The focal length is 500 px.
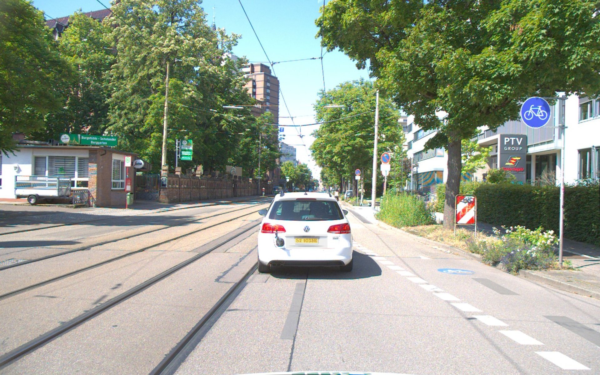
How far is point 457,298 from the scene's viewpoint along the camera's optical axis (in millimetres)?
7289

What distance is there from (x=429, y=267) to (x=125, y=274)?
5965 mm

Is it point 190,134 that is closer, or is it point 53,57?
point 53,57

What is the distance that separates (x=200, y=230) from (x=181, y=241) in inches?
158

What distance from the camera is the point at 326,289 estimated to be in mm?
7777

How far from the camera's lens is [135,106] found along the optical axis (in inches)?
1998

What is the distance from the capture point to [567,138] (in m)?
32.4

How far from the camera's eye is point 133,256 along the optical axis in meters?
11.2

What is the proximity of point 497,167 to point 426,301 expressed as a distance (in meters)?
30.8

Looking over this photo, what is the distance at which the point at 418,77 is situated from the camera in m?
15.1

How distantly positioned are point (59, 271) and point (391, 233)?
40.4 ft

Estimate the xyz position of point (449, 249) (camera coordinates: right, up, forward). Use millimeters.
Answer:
(3966, -1694, 13878)

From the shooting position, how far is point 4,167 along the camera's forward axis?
1190 inches

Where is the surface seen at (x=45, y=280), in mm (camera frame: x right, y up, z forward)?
(-4253, -1501, 8277)

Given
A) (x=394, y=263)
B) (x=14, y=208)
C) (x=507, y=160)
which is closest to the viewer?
(x=394, y=263)

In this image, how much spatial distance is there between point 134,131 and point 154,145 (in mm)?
8423

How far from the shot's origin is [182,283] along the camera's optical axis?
8.17 m

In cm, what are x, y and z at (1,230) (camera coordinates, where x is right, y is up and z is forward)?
(-994, -143, 1651)

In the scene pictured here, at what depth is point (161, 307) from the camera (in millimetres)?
6631

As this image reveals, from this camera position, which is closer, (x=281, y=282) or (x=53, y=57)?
(x=281, y=282)

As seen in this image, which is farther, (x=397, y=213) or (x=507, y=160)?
(x=507, y=160)

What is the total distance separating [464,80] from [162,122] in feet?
127

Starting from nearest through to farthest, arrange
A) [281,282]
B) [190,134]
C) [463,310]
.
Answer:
[463,310] → [281,282] → [190,134]
